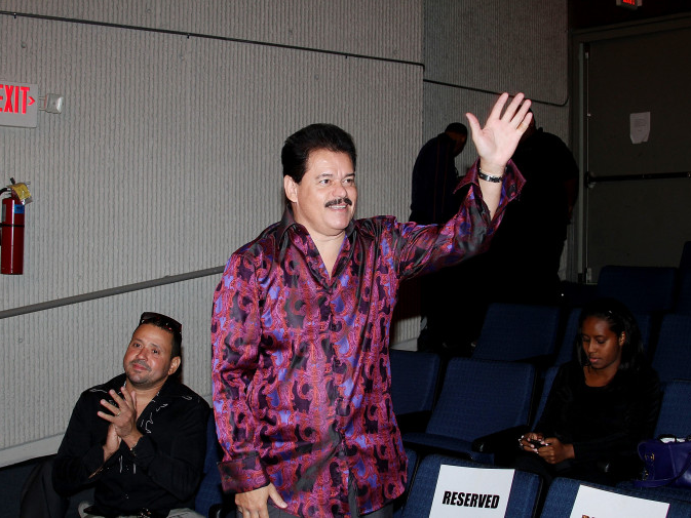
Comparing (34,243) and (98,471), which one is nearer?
(98,471)

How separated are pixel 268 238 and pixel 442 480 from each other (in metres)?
1.01

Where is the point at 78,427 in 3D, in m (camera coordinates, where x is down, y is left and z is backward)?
(0.57, 0.90, -2.75)

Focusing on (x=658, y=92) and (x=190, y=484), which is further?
(x=658, y=92)

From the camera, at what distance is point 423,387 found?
3.63m

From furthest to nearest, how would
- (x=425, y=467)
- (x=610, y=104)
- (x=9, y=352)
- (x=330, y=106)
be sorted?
(x=610, y=104)
(x=330, y=106)
(x=9, y=352)
(x=425, y=467)

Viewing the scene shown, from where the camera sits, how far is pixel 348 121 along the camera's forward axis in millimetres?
5054

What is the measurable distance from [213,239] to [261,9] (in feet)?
4.50

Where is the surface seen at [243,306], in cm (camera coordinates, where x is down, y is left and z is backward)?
(9, 20, -156)

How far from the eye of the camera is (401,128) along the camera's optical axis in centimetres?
533

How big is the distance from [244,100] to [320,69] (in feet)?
1.88

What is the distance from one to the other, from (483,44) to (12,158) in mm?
4141

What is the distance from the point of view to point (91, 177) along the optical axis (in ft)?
13.7

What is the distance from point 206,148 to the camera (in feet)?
14.9

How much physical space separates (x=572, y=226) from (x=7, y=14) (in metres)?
5.37

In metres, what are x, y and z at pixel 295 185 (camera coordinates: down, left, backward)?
(-0.16, 0.11, -1.69)

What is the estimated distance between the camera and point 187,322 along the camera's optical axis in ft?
15.0

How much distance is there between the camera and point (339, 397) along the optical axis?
1584mm

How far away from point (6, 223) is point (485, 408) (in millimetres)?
2406

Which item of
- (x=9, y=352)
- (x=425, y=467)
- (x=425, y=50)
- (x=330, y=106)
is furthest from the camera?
(x=425, y=50)

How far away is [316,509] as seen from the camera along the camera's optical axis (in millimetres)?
1584

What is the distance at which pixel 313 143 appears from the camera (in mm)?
1660
